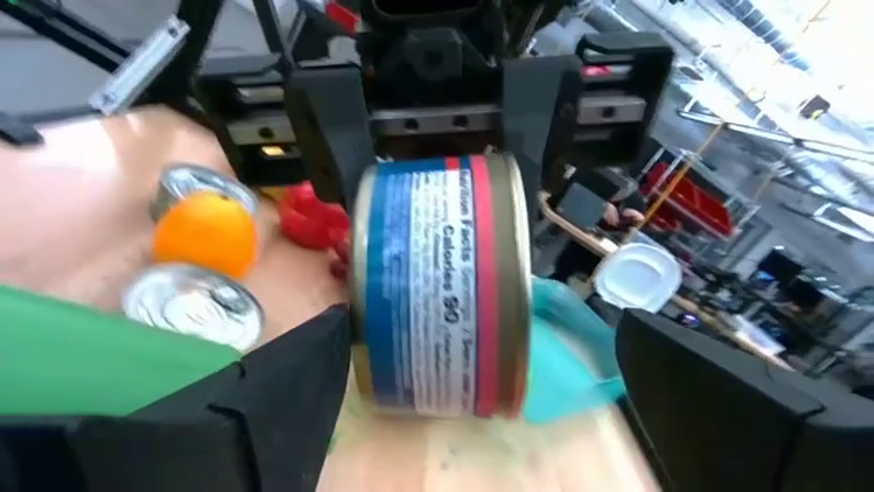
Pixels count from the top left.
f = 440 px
### Splitting the image with a vertical line between the blue-and-red labelled can at pixel (441, 257) and the orange at pixel (208, 231), is the blue-and-red labelled can at pixel (441, 257) in the left or right part?
right

### Looking at this photo's reflection in a mirror, which side of the picture is the orange at pixel (208, 231) on, left or right?
right

### Is the sign of range_to(the blue-and-red labelled can at pixel (441, 257)) minus range_to(the orange at pixel (208, 231)) positive or negative?
negative

